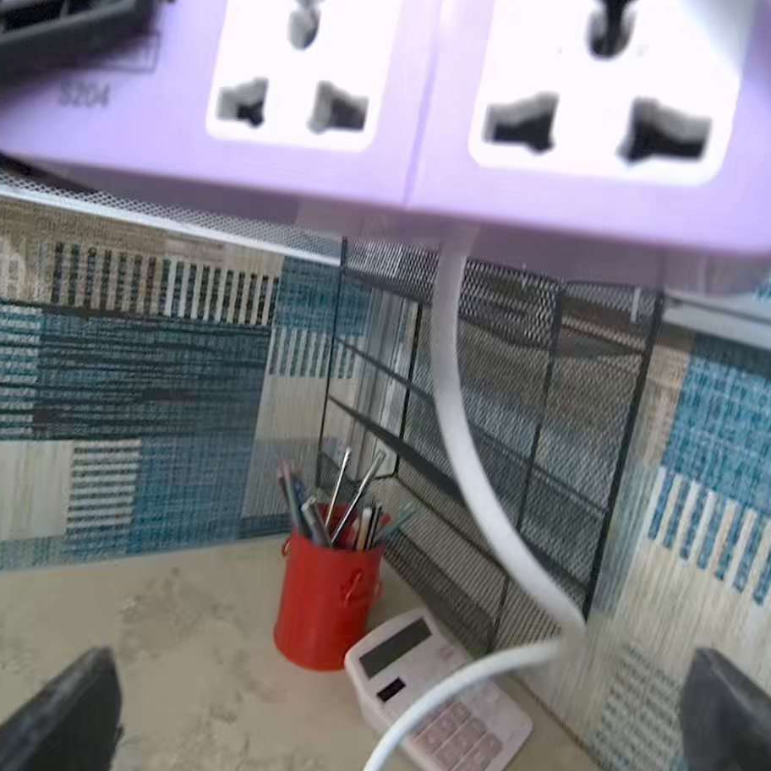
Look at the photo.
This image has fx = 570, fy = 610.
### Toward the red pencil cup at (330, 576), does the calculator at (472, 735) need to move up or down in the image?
up

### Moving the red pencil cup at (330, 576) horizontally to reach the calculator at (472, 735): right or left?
right

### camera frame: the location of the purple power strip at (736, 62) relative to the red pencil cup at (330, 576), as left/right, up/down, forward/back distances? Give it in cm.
right: 10.9, up: 21.4, back: 44.1

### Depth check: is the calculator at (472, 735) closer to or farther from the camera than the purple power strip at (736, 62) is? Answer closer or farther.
farther

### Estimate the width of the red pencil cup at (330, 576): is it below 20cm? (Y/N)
Y

